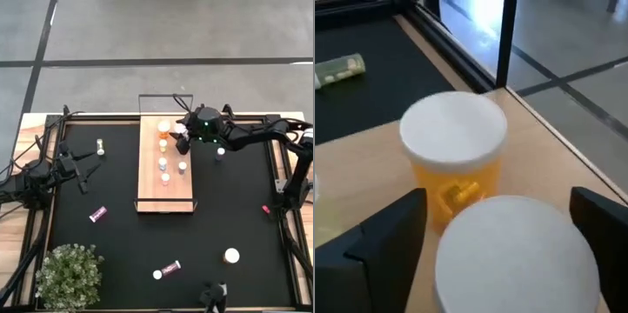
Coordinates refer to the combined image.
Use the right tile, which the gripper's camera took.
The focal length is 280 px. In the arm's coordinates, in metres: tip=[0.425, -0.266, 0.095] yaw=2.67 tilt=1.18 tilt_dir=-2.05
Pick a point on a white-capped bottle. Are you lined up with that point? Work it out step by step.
White-capped bottle: pixel (516, 252)
Spot straight below the gripper: (493, 300)
Gap right in the picture ≈ 0.000 m
Gap up in the picture ≈ -0.028 m (as if seen from straight overhead; perspective puts the point's pixel above the landing spot)
Picture right, in the arm's axes = (cos(yaw), sin(yaw)) = (cos(2.67), sin(2.67)) = (-0.891, 0.454)
Picture up, in the arm's axes = (-sin(yaw), cos(yaw)) = (-0.454, -0.891)
Move = gap right × picture right + gap up × picture up = 0.000 × (-0.891, 0.454) + (-0.028) × (-0.454, -0.891) = (0.013, 0.025) m
Target = tip + move = (0.425, -0.266) + (0.013, 0.025) = (0.438, -0.241) m
Distance to move = √(0.013² + 0.025²) = 0.028 m
Lined up (within 0.02 m)? 0.028 ≥ 0.02, so no
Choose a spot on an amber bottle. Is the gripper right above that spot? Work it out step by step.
Amber bottle: pixel (454, 153)
Spot straight below the gripper: (493, 300)
Gap right in the picture ≈ -0.020 m
Gap up in the picture ≈ 0.010 m
Picture right, in the arm's axes = (cos(yaw), sin(yaw)) = (cos(2.67), sin(2.67)) = (-0.891, 0.454)
Picture up, in the arm's axes = (-sin(yaw), cos(yaw)) = (-0.454, -0.891)
Move = gap right × picture right + gap up × picture up = -0.020 × (-0.891, 0.454) + 0.010 × (-0.454, -0.891) = (0.013, -0.018) m
Target = tip + move = (0.425, -0.266) + (0.013, -0.018) = (0.438, -0.284) m
Distance to move = √(0.013² + (-0.018)²) = 0.022 m
Lined up (within 0.02 m)? 0.022 ≥ 0.02, so no
